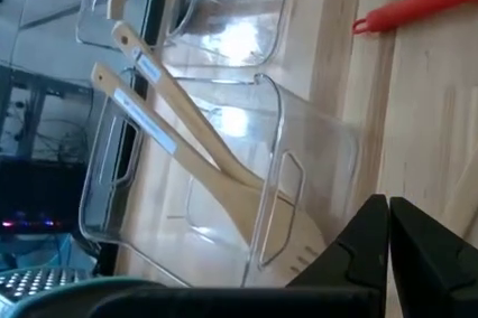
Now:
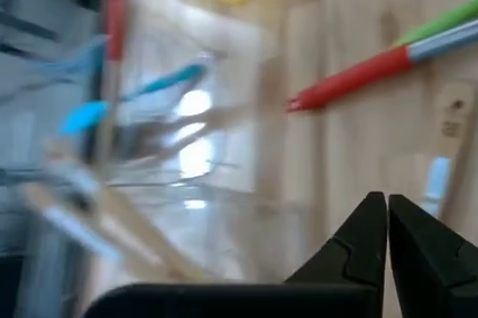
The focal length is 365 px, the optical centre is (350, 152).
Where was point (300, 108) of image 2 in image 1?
[367, 29]
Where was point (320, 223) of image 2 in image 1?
[375, 149]
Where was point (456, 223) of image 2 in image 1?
out of view
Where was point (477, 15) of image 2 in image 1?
out of view
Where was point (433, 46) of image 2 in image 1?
out of view
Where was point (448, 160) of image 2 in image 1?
out of view
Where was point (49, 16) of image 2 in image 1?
out of view
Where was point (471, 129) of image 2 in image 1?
out of view
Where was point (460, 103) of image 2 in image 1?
out of view
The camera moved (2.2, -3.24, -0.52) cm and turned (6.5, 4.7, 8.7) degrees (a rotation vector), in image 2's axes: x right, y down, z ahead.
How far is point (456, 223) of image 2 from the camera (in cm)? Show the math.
Same point in image 1: out of view, so can't triangulate
Estimated depth ≈ 25.6 cm
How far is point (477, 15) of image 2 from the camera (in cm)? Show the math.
Same point in image 1: out of view, so can't triangulate
Estimated depth ≈ 27.2 cm
